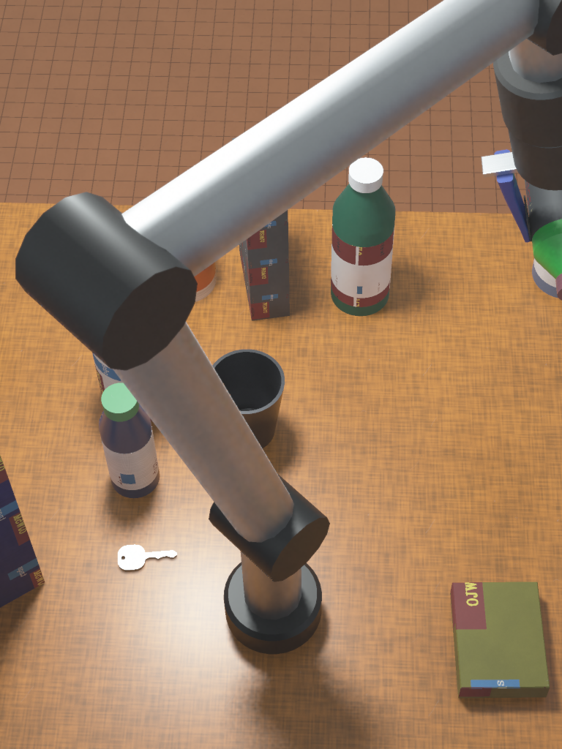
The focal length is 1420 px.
The cup seen at (254, 388) — depth (meters)? A rough figure will do.
roughly 1.3 m
Where along the depth axis is the bottle seen at (362, 241), counting from the camera (meters)? A rough figure will do.
roughly 1.3 m
Which of the surface at (339, 341) and the box seen at (498, 640) is at the greater distance from the camera?
the surface at (339, 341)
Which one is more distant from the lens: the surface at (14, 11) or the surface at (227, 297)?
the surface at (14, 11)
In this picture, how far from the camera is the surface at (430, 508) (meters)? A rough figure will do.
roughly 1.3 m
Is it more than 2 m from the camera to the surface at (230, 549)? Yes or no?
no
For this image, determine the depth of the surface at (144, 555). I need it in meters. A rough figure will do.
roughly 1.2 m
